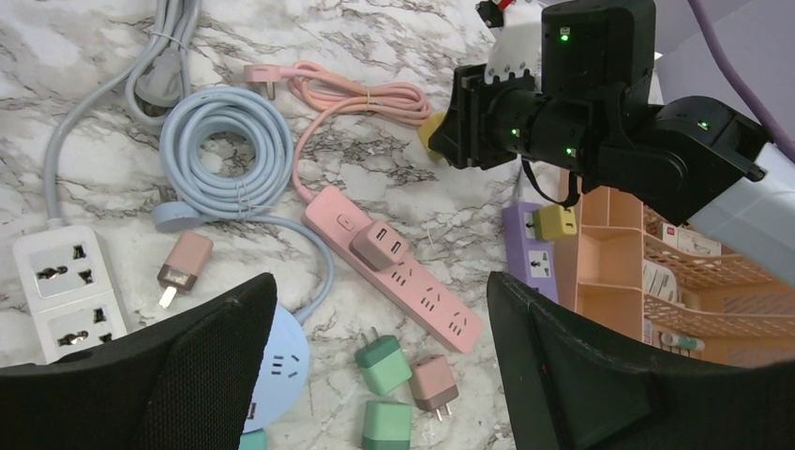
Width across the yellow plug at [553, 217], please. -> Probably around 50 mm.
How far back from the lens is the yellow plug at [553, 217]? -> It's about 489 mm away.
